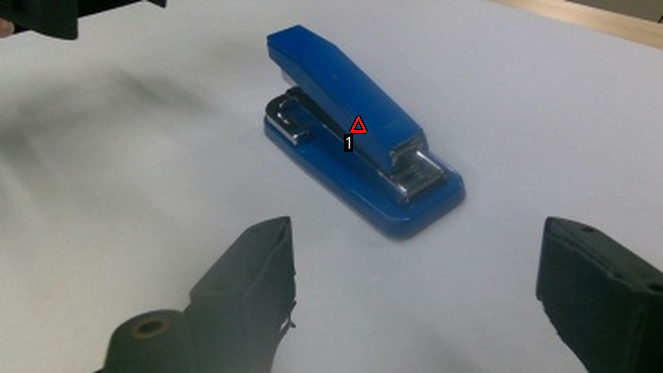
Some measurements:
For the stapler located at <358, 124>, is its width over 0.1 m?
No

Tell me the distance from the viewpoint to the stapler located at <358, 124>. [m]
0.181 m

